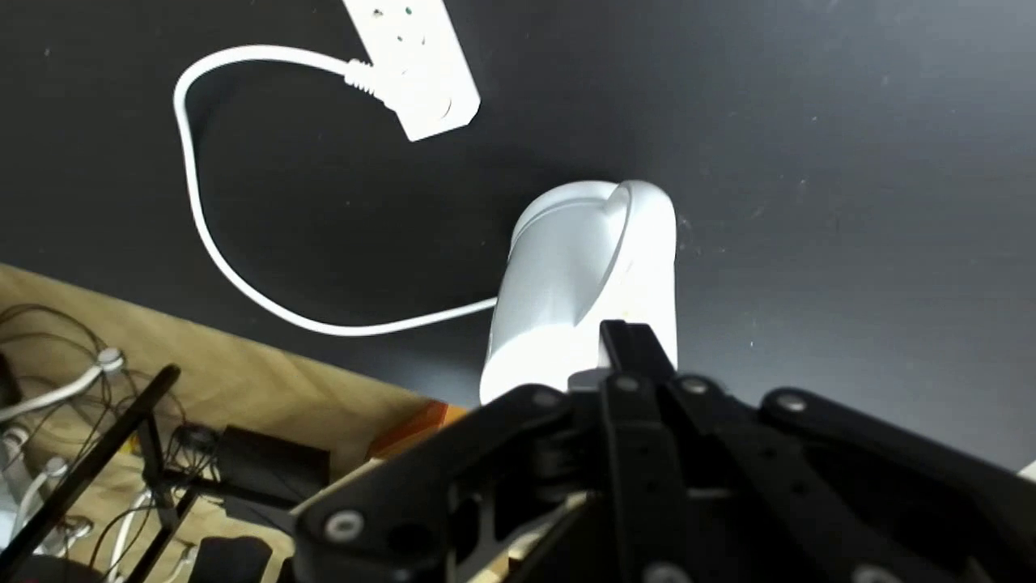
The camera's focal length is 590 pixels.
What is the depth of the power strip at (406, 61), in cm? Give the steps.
Real size ≈ 6.1 cm
Endpoints: (378, 73), (458, 39)
Size in pixels = √((458 - 378)² + (73 - 39)²) = 87 px
Depth = focal length × real size / size in pixels = 590 × 6.1 / 87 = 41.4 cm
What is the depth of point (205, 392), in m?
1.84
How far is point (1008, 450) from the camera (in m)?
0.58
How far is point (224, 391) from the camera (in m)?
1.82
